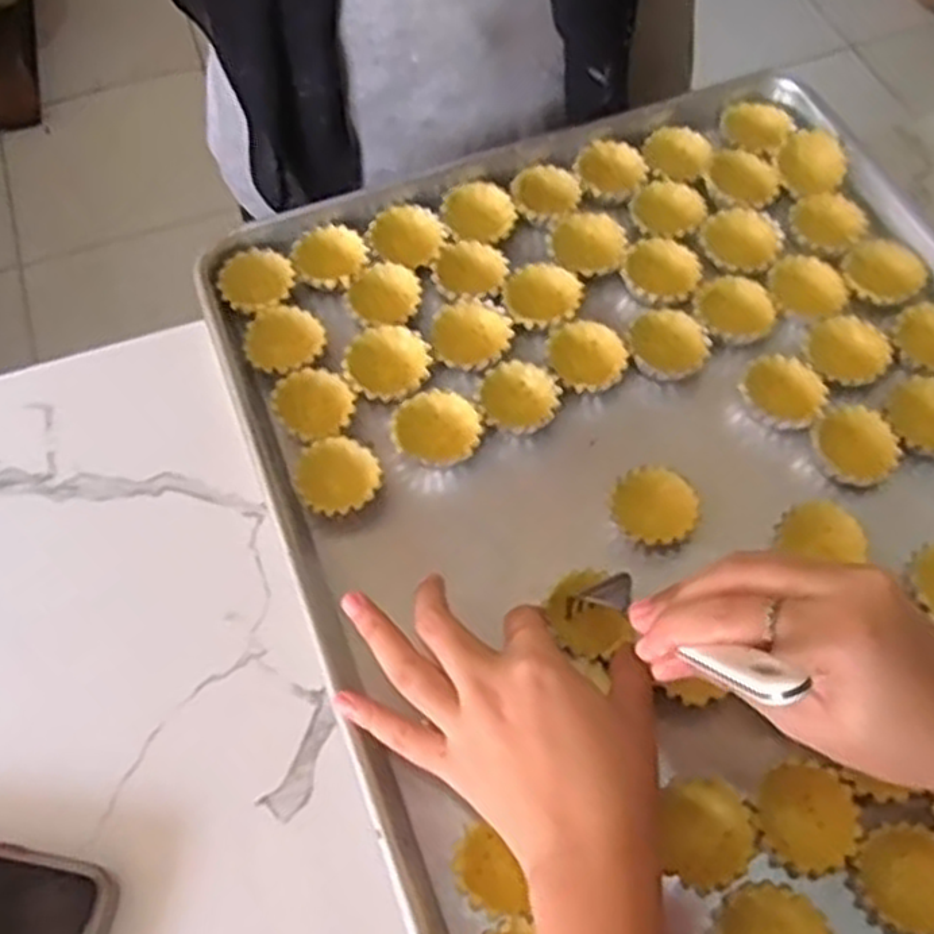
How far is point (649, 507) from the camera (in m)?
0.486
